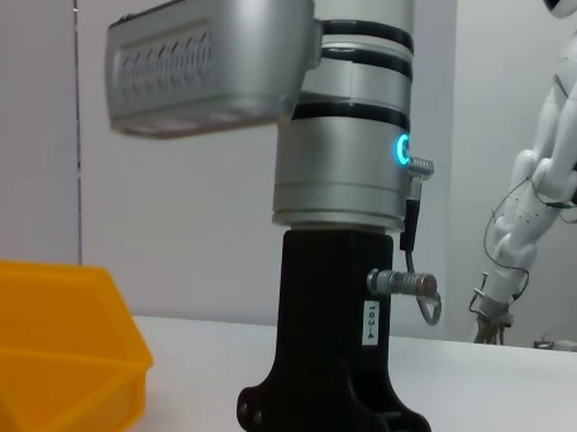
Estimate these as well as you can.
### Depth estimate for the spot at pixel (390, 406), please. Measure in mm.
339

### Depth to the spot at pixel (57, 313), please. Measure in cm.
53

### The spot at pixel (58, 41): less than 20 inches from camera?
no

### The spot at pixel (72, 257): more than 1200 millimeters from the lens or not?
no

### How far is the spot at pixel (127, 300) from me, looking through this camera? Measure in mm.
864

